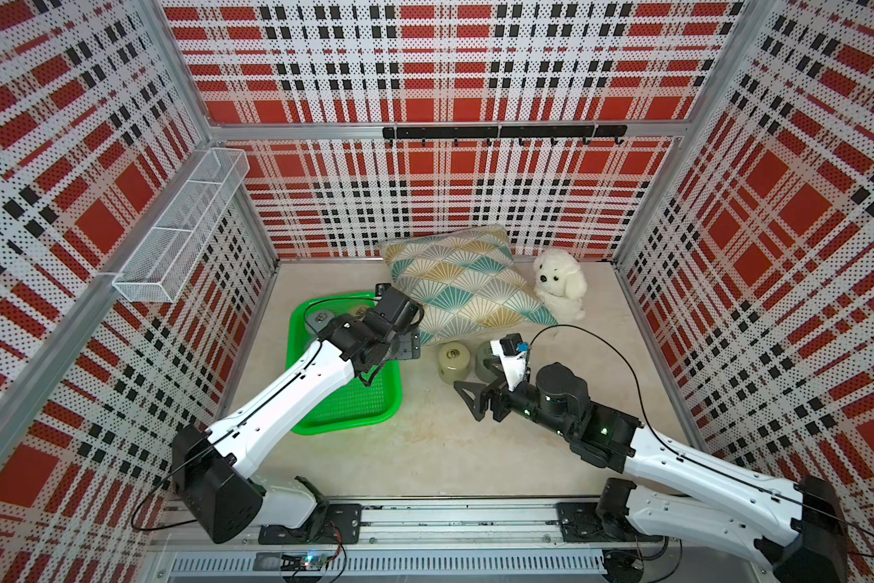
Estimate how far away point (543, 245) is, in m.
1.263
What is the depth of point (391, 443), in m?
0.854
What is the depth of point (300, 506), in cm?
60.5
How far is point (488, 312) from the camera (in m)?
0.937
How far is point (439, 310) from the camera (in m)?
0.924
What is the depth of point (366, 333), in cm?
53.7
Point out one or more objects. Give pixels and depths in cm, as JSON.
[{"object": "white plush dog", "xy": [560, 282], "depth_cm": 93.8}]
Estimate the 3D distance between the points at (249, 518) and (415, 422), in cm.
47.7
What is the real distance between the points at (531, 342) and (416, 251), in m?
0.517
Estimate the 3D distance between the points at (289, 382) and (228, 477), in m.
0.119
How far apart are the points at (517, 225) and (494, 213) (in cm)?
9.2
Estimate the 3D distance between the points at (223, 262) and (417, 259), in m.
0.530
